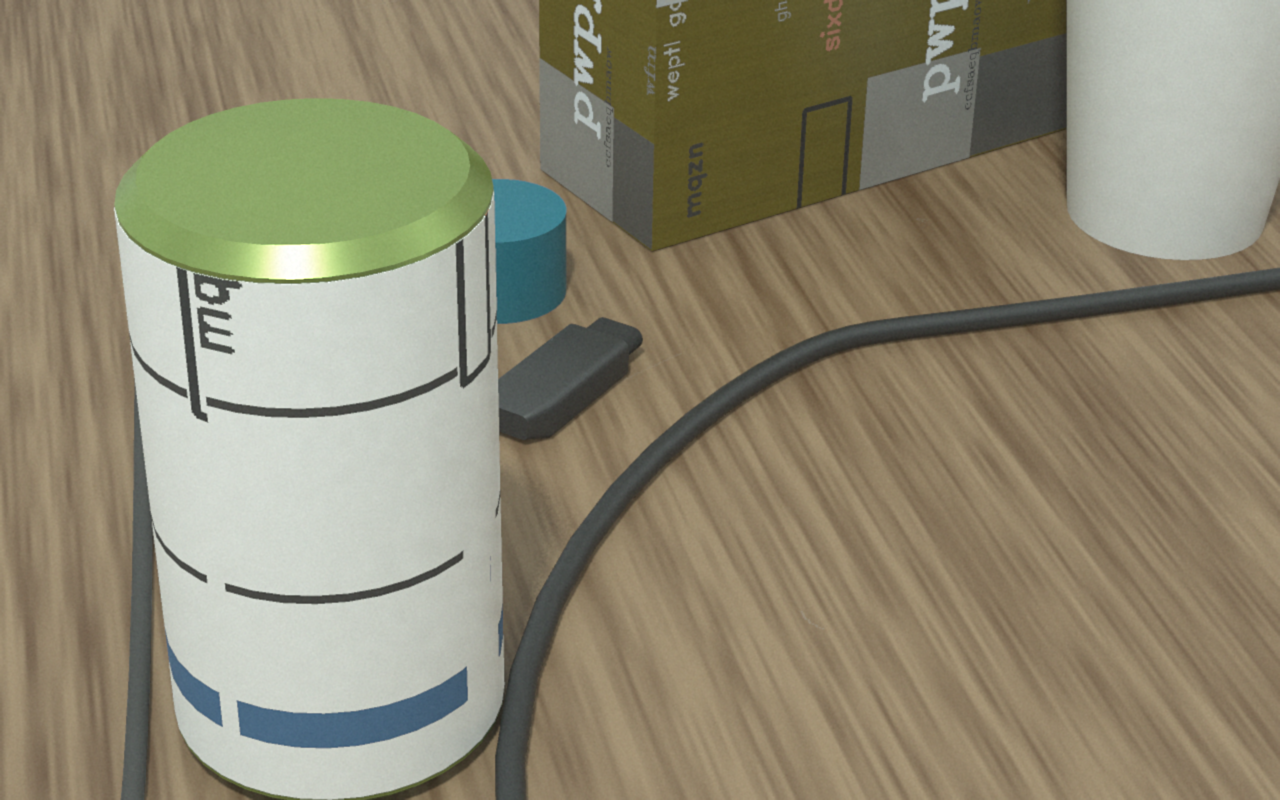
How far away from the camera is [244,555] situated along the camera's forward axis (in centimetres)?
40.3

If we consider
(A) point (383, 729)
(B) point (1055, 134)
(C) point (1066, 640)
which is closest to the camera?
(A) point (383, 729)

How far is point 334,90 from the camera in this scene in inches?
28.22

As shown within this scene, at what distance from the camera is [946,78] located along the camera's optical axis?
660 millimetres

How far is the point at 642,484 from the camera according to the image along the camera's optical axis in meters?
0.526

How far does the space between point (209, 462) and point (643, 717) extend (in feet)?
0.373

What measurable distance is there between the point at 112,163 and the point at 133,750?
27.3cm

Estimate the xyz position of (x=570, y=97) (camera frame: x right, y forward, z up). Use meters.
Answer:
(-0.020, 0.642, 0.086)

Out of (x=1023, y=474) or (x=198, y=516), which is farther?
(x=1023, y=474)

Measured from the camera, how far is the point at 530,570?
1.648ft

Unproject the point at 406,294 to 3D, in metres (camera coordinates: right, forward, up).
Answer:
(-0.039, 0.380, 0.018)

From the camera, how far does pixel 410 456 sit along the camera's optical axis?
0.397 m

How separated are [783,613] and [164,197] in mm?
173

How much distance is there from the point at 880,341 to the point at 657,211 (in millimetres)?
77

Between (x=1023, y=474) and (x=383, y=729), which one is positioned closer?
(x=383, y=729)

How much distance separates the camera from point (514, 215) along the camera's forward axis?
0.594m

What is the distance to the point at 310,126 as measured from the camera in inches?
16.17
